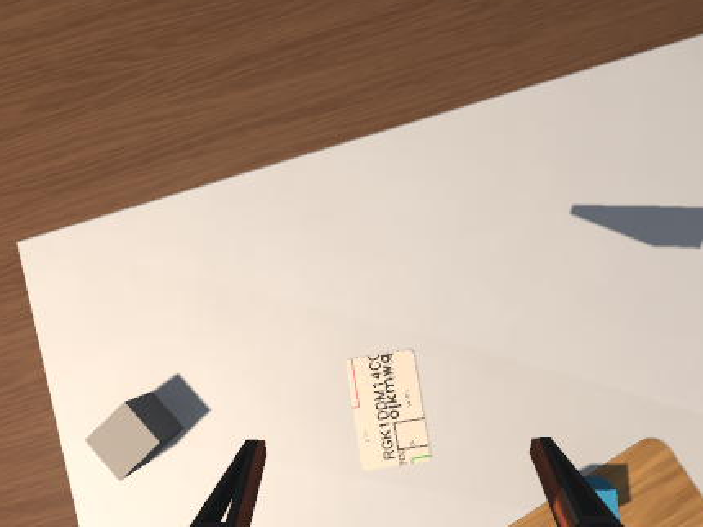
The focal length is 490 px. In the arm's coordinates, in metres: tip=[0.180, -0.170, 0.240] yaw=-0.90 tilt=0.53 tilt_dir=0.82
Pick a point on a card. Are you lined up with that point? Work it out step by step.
Card: pixel (388, 409)
Spot straight below the gripper: (404, 351)
Gap right in the picture ≈ -0.013 m
Gap up in the picture ≈ -0.044 m
Picture right, in the arm's axes = (cos(yaw), sin(yaw)) = (cos(-0.90), sin(-0.90)) = (0.622, -0.783)
Picture up, in the arm's axes = (-sin(yaw), cos(yaw)) = (0.783, 0.622)
Move = gap right × picture right + gap up × picture up = -0.013 × (0.622, -0.783) + (-0.044) × (0.783, 0.622) = (-0.043, -0.017) m
New position = tip + move = (0.180, -0.170) + (-0.043, -0.017) = (0.137, -0.187) m
Length of the move = √((-0.043)² + (-0.017)²) = 0.046 m
Lined up (within 0.02 m)? 0.046 ≥ 0.02, so no
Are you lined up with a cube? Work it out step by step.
Cube: pixel (134, 434)
Spot straight below the gripper: (404, 351)
Gap right in the picture ≈ -0.194 m
Gap up in the picture ≈ -0.055 m
Picture right, in the arm's axes = (cos(yaw), sin(yaw)) = (cos(-0.90), sin(-0.90)) = (0.622, -0.783)
Picture up, in the arm's axes = (-sin(yaw), cos(yaw)) = (0.783, 0.622)
Move = gap right × picture right + gap up × picture up = -0.194 × (0.622, -0.783) + (-0.055) × (0.783, 0.622) = (-0.164, 0.118) m
New position = tip + move = (0.180, -0.170) + (-0.164, 0.118) = (0.016, -0.052) m
Length of the move = √((-0.164)² + 0.118²) = 0.202 m
Lined up (within 0.02 m)? 0.202 ≥ 0.02, so no
